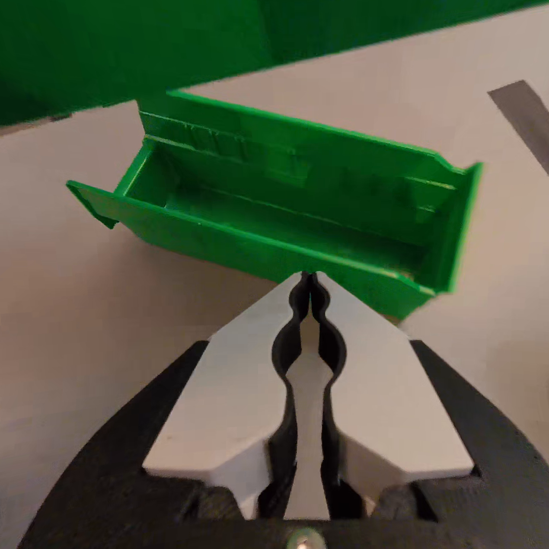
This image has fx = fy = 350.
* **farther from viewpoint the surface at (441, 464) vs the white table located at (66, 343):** The white table located at (66, 343)
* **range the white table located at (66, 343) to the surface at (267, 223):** 217 mm
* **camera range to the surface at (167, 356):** 315 mm
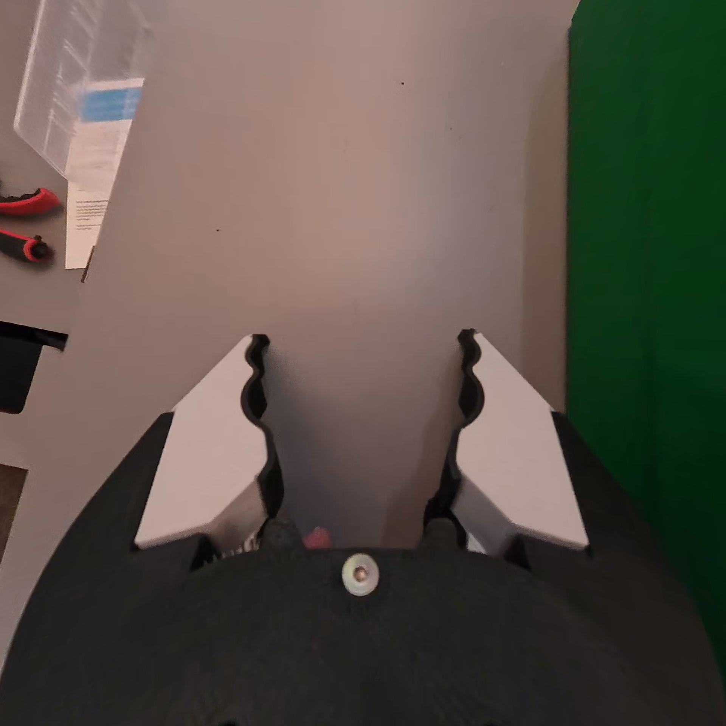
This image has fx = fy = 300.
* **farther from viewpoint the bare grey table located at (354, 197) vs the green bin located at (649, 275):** The bare grey table
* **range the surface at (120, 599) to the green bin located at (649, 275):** 157 mm
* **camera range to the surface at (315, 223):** 156 mm
